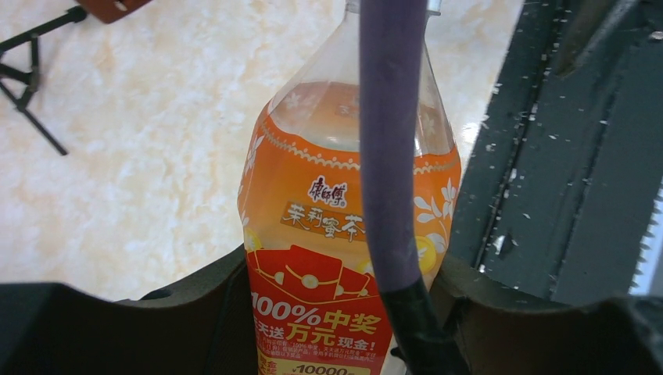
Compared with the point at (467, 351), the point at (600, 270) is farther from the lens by 21.2 cm.
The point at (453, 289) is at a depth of 8.3 cm.
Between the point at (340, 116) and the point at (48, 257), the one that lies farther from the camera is the point at (48, 257).
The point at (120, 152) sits 39.7 cm from the camera.
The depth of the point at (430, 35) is 34.7 cm.
